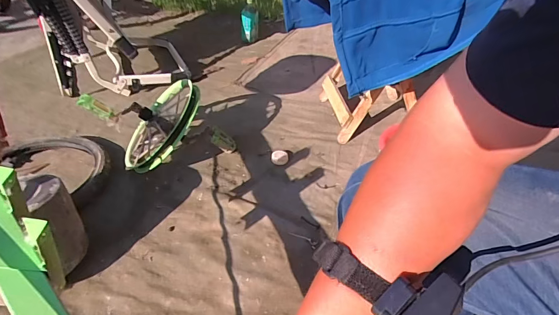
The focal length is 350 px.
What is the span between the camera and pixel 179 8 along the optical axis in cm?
225.5

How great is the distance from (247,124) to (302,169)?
284 millimetres

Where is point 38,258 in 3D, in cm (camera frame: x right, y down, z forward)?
(-29.8, 12.5, 42.9)

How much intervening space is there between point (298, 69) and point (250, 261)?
0.998 metres

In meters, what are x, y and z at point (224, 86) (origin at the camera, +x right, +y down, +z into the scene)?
(-0.227, -0.292, 1.430)

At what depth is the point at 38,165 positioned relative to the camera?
3.383 feet

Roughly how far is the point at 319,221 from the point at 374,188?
0.631m

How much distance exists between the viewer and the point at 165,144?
900mm

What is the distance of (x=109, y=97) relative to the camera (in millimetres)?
1327

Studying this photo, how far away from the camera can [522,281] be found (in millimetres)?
312

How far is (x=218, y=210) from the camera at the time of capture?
0.917 meters

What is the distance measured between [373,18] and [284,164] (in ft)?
1.605

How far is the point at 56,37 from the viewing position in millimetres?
1150

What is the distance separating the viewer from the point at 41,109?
1.278m

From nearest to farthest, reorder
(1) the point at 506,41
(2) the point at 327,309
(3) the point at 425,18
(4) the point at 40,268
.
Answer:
(1) the point at 506,41 → (2) the point at 327,309 → (4) the point at 40,268 → (3) the point at 425,18

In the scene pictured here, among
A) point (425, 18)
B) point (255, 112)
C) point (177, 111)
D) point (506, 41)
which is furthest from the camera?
point (255, 112)

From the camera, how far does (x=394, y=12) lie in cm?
78.0

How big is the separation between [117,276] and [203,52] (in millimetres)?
1157

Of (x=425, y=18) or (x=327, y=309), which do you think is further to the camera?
(x=425, y=18)

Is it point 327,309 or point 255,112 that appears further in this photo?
point 255,112

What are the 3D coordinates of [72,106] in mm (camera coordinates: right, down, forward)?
(-768, -190, 1290)

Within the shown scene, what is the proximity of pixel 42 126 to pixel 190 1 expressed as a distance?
1.368m

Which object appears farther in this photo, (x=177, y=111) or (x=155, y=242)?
(x=177, y=111)
